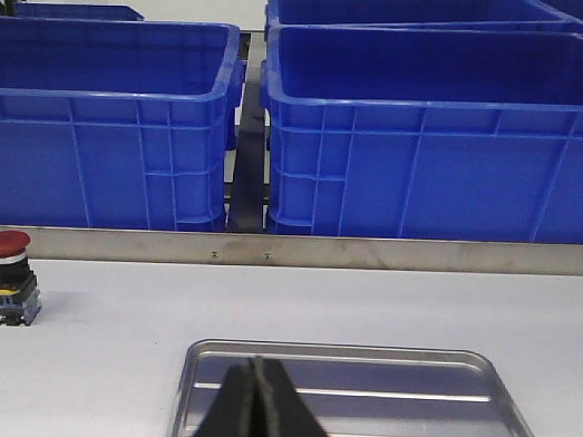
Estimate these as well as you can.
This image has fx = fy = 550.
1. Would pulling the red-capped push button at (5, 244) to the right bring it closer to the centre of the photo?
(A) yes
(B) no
(A) yes
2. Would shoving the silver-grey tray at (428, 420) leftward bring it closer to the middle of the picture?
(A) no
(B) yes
(B) yes
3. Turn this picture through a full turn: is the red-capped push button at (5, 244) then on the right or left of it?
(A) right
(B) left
(B) left
